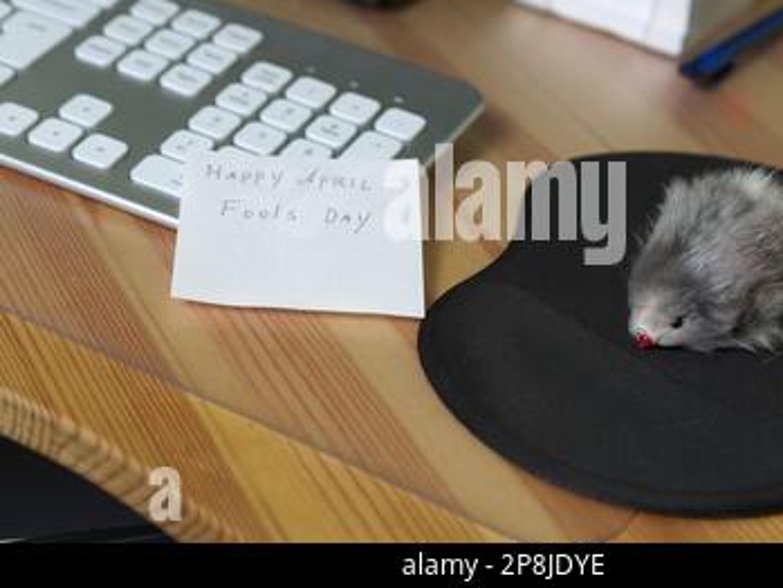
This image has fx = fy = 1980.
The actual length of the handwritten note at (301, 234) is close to 9.1 centimetres.
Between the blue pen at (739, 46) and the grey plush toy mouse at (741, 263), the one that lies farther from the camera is the blue pen.
